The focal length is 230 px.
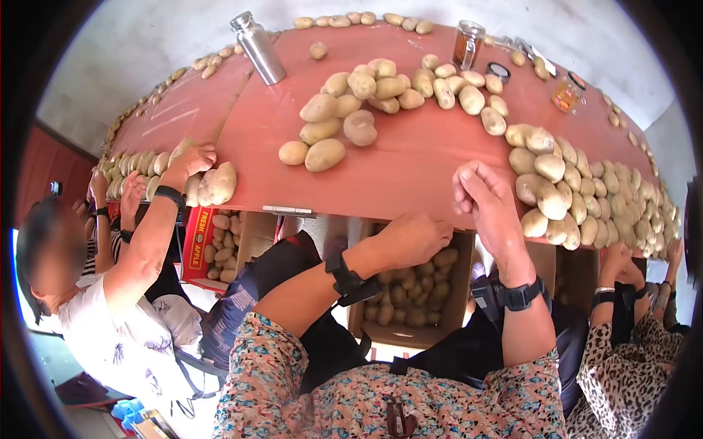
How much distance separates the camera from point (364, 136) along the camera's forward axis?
379mm

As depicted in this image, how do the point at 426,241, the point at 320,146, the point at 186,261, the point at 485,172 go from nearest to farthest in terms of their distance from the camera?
1. the point at 485,172
2. the point at 426,241
3. the point at 320,146
4. the point at 186,261

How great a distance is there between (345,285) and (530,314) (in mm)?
264

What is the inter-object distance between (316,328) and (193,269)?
22.48 inches

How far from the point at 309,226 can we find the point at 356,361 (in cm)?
53.6

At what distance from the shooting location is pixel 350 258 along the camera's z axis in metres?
0.301

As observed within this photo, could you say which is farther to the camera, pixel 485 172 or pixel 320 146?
pixel 320 146

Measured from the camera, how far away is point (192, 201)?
424 millimetres

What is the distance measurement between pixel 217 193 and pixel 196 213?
0.411 meters

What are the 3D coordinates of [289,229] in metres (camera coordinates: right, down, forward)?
(-0.254, -0.017, 0.792)

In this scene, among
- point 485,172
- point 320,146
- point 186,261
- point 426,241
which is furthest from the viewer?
point 186,261

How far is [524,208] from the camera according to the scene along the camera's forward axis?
13.91 inches

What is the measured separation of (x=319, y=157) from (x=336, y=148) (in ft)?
0.115

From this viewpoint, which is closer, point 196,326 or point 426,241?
point 426,241

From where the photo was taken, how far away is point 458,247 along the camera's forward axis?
1.983ft

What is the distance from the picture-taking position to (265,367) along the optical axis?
0.709 feet

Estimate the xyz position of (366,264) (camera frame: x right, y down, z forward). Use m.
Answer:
(0.009, 0.041, 0.297)

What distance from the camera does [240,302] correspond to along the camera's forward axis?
0.408 meters

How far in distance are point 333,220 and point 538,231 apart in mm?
650

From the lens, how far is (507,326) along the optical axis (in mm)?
260

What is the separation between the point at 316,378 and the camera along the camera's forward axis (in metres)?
0.433

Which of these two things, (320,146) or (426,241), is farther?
(320,146)

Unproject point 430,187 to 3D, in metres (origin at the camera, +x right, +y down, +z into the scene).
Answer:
(0.127, -0.084, 0.388)
